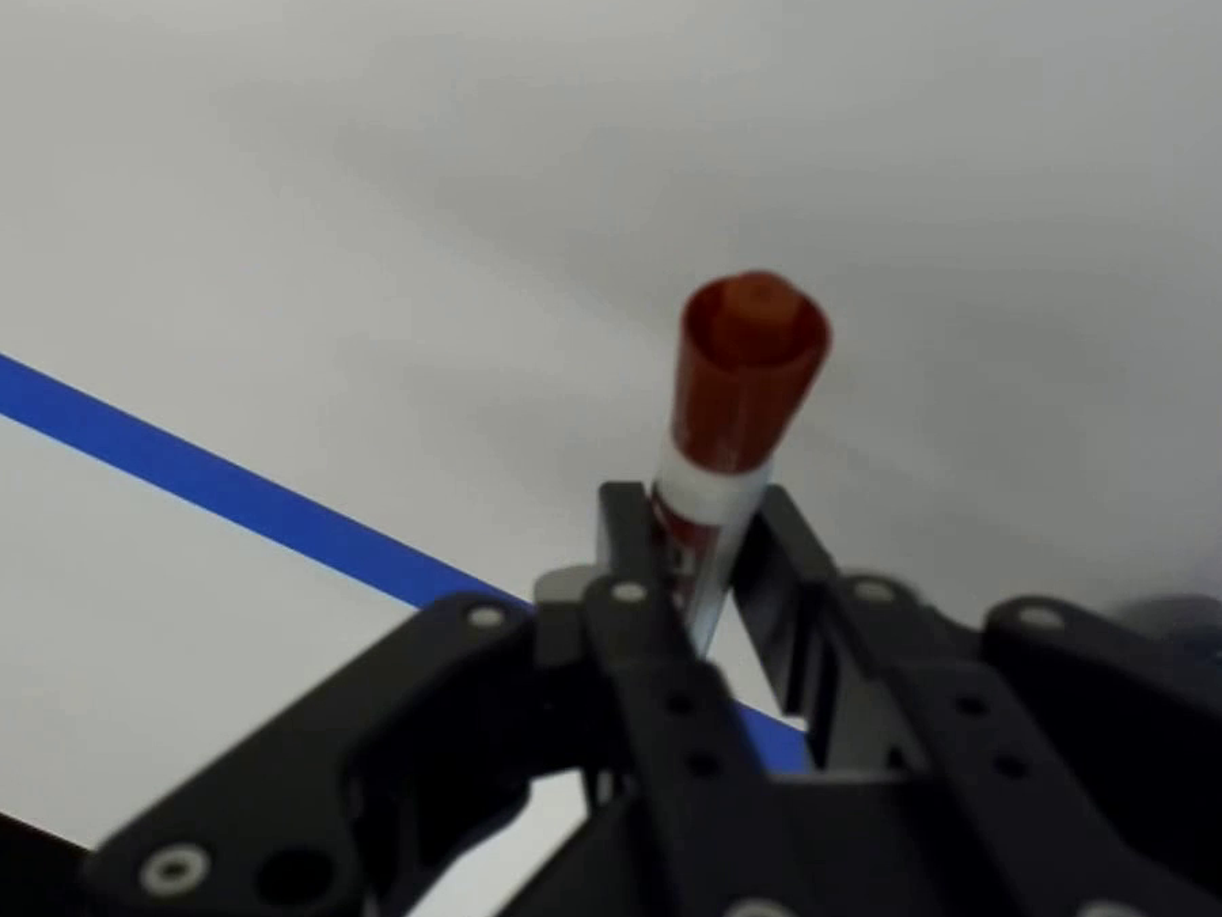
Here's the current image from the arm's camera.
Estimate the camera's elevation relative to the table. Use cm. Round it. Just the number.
23
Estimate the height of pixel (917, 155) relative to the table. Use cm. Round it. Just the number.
0
